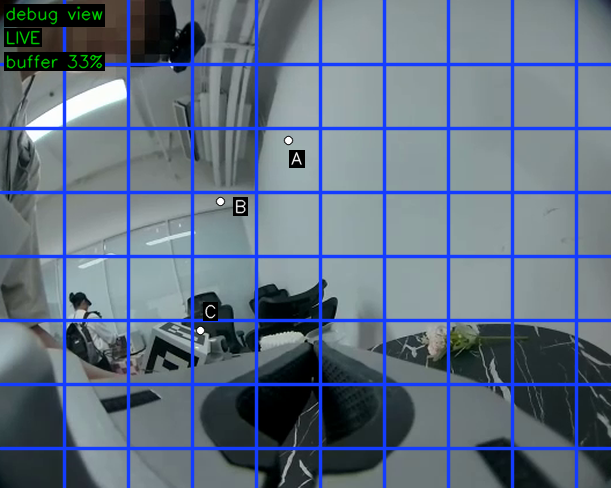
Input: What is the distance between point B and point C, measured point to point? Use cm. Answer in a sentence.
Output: The distance of point B from point C is about 191 cm.
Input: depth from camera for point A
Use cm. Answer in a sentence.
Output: The depth of point A is 138 cm.
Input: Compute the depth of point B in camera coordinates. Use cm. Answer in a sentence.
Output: The distance from the camera to point B is 263 cm.
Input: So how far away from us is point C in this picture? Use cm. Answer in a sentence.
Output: Point C lies at roughly 155 cm from the camera.
